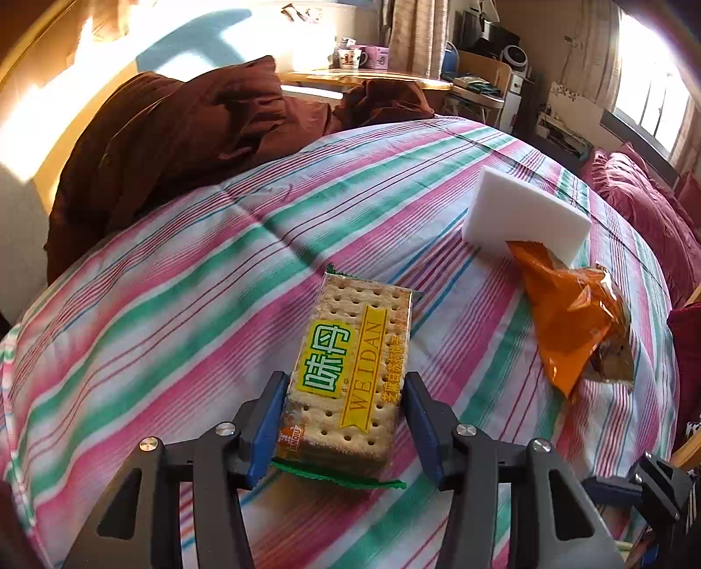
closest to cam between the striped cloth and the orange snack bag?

Should be the orange snack bag.

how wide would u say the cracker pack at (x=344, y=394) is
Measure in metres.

It's about 0.04m across.

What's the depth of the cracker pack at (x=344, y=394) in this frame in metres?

I'd say 0.10m.

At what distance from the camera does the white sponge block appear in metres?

0.15m or so.

